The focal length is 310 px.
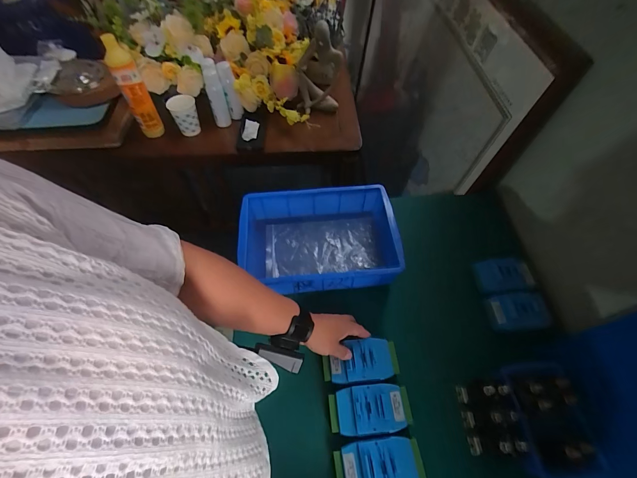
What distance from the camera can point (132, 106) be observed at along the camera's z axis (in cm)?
82.5

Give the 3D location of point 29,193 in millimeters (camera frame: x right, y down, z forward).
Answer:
(-175, -27, 185)

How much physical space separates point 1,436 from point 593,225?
0.722m

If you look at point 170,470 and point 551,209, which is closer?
point 170,470

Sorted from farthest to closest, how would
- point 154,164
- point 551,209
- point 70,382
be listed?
point 154,164 > point 551,209 > point 70,382

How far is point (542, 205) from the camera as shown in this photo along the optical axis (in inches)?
24.16

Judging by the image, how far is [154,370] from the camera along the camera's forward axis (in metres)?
0.193

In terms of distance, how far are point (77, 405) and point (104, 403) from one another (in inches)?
0.49

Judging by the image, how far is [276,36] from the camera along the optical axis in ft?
2.972

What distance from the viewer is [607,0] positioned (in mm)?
492

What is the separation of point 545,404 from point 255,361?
0.404 m

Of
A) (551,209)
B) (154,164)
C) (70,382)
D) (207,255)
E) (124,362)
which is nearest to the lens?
(70,382)

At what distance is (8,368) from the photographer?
0.144 m

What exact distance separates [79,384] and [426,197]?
74.5 centimetres

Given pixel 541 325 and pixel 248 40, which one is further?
pixel 248 40

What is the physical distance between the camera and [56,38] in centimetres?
99.0

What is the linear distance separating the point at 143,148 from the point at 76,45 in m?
0.497

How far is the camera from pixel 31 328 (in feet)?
0.508

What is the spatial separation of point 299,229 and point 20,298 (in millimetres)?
523

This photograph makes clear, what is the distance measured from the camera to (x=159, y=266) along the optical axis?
0.933 ft

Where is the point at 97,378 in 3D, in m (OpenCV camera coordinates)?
(-0.122, 0.077, 0.169)

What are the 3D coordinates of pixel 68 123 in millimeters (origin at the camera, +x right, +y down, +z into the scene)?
(-692, -319, 847)

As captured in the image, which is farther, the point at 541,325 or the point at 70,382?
the point at 541,325
